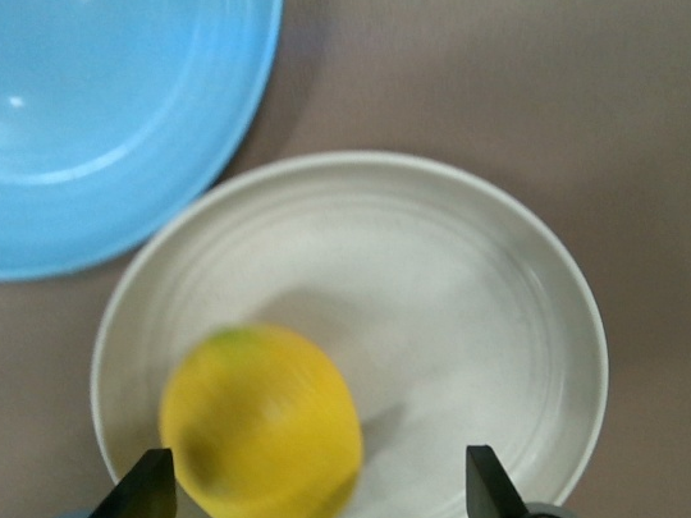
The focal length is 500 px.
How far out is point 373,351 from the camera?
0.200 m

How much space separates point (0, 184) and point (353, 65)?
0.138 m

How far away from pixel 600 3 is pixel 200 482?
0.712 feet

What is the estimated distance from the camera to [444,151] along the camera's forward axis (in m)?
0.186

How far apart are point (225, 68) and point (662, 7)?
0.510 ft

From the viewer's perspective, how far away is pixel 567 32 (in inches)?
6.94

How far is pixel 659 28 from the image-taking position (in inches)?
6.94

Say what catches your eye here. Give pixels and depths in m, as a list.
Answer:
- small yellow dimpled lemon [261, 431]: 0.161 m
- pale beige round shallow plate [504, 297]: 0.193 m

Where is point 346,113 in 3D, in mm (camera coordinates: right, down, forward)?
(0, -53, 182)

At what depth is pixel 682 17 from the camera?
175 mm

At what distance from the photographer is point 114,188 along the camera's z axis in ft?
0.605

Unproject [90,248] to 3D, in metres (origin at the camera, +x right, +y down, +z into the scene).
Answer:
(-0.093, -0.004, 0.181)

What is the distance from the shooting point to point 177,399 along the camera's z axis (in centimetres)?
17.0

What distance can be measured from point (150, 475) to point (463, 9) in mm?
178

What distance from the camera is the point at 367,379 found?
203 millimetres
